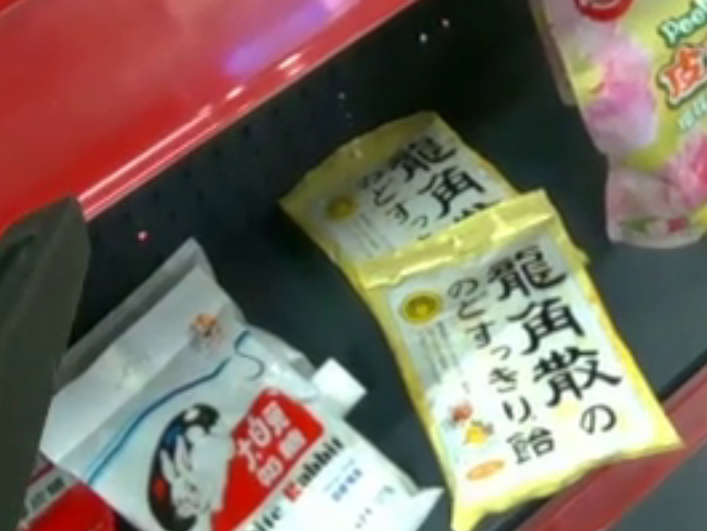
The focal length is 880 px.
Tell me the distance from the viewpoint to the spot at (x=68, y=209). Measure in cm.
11.8 centimetres
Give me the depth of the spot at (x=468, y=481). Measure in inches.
19.0 inches
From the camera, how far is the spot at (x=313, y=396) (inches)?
20.4 inches
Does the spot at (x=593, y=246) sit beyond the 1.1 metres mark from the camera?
Nope
